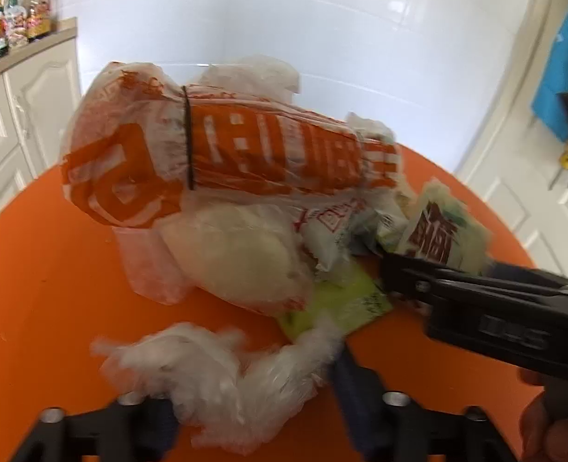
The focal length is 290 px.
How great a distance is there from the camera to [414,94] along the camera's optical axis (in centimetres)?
86.5

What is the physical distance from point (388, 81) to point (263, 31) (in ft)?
1.439

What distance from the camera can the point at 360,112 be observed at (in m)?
0.936

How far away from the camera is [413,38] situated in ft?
2.315

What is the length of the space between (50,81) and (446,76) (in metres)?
1.306

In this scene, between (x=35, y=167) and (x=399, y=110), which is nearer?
(x=35, y=167)

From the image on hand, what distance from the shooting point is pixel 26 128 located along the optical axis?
528mm

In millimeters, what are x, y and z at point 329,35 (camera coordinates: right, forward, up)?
(155, 726, 603)

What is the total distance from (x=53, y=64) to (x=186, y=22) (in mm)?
434

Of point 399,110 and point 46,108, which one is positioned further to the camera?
point 399,110

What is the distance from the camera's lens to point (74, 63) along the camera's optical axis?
25.83 inches

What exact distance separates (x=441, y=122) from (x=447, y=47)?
1.024 ft

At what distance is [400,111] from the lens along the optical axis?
924 mm

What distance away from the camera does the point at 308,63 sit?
80.0 cm

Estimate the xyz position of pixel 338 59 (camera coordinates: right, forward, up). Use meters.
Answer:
(0.185, 0.784, 0.550)

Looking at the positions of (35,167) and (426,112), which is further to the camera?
(426,112)

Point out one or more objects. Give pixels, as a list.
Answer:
- yellow-green wrapper [344,302]
- orange-and-white printed bag [214,154]
- pale translucent bag [242,256]

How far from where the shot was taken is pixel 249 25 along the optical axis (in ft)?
2.269
